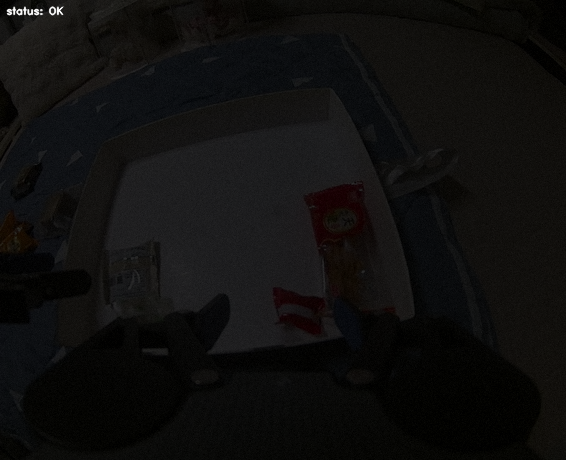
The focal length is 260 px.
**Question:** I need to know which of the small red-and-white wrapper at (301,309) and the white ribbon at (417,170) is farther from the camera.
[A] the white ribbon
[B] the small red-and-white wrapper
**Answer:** A

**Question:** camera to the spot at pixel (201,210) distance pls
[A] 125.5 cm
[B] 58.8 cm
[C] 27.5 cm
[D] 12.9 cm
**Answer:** C

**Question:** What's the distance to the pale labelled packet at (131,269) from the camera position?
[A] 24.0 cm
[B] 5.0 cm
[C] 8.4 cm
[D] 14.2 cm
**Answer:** A

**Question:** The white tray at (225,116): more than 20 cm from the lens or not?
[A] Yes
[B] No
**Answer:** A

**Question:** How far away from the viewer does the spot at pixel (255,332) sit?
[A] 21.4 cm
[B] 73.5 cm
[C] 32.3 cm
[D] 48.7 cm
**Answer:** A

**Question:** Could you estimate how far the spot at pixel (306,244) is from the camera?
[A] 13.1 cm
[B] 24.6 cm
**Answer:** B

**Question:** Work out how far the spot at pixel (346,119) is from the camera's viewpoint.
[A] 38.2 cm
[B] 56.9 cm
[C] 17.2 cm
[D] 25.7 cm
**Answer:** D

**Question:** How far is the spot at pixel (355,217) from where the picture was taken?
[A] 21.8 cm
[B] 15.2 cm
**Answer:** A

